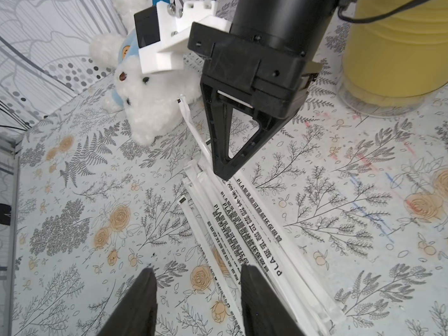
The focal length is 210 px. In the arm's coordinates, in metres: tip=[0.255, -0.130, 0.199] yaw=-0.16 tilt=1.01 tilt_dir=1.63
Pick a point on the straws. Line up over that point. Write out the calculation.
Straws: pixel (243, 236)
Going straight down, the gripper lands at: (250, 278)
Error right in the picture ≈ -0.002 m
Error up in the picture ≈ 0.042 m
Picture right, in the arm's axes = (cos(yaw), sin(yaw)) = (cos(-0.16), sin(-0.16)) = (0.987, -0.159)
Picture up, in the arm's axes = (-sin(yaw), cos(yaw)) = (0.159, 0.987)
Move = error right · picture right + error up · picture up = -0.002 · (0.987, -0.159) + 0.042 · (0.159, 0.987) = (0.005, 0.042) m
Target = tip + move = (0.255, -0.130) + (0.005, 0.042) = (0.260, -0.088) m
Distance to move = √(0.005² + 0.042²) = 0.042 m
Lined up before the move (within 0.02 m)? 0.042 ≥ 0.02, so no
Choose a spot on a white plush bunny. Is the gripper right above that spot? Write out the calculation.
White plush bunny: pixel (148, 104)
Going straight down, the gripper lands at: (250, 278)
Error right in the picture ≈ -0.115 m
Error up in the picture ≈ 0.214 m
Picture right, in the arm's axes = (cos(yaw), sin(yaw)) = (cos(-0.16), sin(-0.16)) = (0.987, -0.159)
Picture up, in the arm's axes = (-sin(yaw), cos(yaw)) = (0.159, 0.987)
Move = error right · picture right + error up · picture up = -0.115 · (0.987, -0.159) + 0.214 · (0.159, 0.987) = (-0.079, 0.230) m
Target = tip + move = (0.255, -0.130) + (-0.079, 0.230) = (0.176, 0.100) m
Distance to move = √((-0.079)² + 0.230²) = 0.243 m
Lined up (within 0.02 m)? 0.243 ≥ 0.02, so no
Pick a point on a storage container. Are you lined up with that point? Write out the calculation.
Storage container: pixel (402, 44)
Going straight down, the gripper lands at: (250, 278)
Error right in the picture ≈ 0.172 m
Error up in the picture ≈ 0.174 m
Picture right, in the arm's axes = (cos(yaw), sin(yaw)) = (cos(-0.16), sin(-0.16)) = (0.987, -0.159)
Picture up, in the arm's axes = (-sin(yaw), cos(yaw)) = (0.159, 0.987)
Move = error right · picture right + error up · picture up = 0.172 · (0.987, -0.159) + 0.174 · (0.159, 0.987) = (0.197, 0.144) m
Target = tip + move = (0.255, -0.130) + (0.197, 0.144) = (0.452, 0.014) m
Distance to move = √(0.197² + 0.144²) = 0.244 m
Lined up (within 0.02 m)? 0.244 ≥ 0.02, so no
